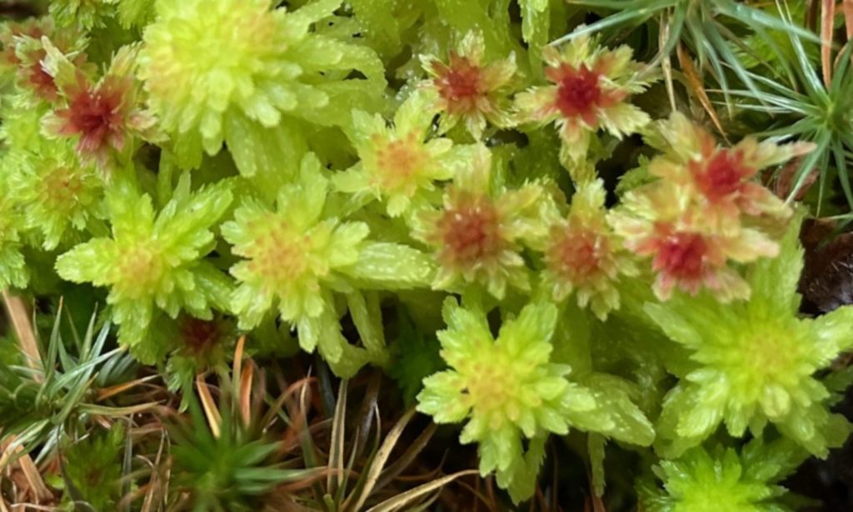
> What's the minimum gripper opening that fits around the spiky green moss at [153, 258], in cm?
about 1.4cm
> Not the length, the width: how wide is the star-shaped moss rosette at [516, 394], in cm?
about 1.5cm
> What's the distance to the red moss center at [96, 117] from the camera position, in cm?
about 12.0cm
